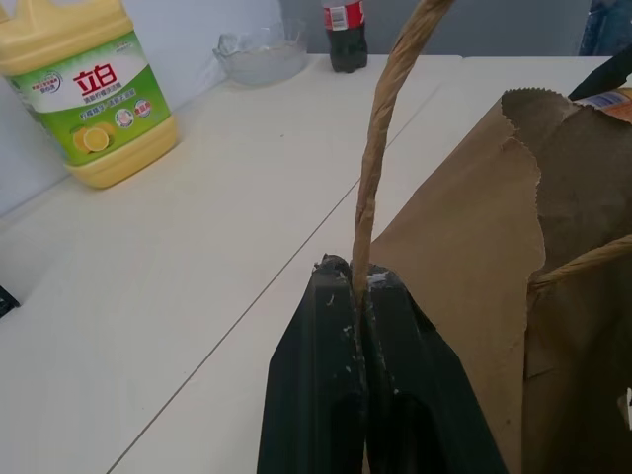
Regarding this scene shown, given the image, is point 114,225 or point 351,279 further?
point 114,225

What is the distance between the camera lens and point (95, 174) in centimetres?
45.9

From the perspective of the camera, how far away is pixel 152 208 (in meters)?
0.434

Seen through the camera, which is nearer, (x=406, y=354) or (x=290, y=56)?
(x=406, y=354)

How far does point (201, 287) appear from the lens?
1.045ft

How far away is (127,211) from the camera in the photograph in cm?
43.9

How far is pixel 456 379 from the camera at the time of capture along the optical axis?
0.203ft

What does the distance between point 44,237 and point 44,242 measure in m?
0.010

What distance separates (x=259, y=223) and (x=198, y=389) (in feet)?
0.534

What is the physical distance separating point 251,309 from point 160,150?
0.319m

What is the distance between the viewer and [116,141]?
45.6 centimetres

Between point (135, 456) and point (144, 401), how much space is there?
0.034 meters

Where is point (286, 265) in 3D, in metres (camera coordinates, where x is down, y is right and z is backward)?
(0.022, -0.023, -0.319)

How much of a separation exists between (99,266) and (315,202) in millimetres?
216

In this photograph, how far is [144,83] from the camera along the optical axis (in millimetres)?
463

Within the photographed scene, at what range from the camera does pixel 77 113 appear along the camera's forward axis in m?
0.418

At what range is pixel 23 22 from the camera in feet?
1.226

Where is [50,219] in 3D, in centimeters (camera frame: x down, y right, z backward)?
(-2.2, -31.4, -45.9)

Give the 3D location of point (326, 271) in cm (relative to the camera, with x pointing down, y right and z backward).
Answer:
(0.7, 0.2, -8.2)

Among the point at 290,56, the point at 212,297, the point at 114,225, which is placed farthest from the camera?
the point at 290,56

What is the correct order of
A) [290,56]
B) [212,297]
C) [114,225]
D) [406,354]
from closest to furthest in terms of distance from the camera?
[406,354] → [212,297] → [114,225] → [290,56]

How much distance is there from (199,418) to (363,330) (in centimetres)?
20.5

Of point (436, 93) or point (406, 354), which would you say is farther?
point (436, 93)
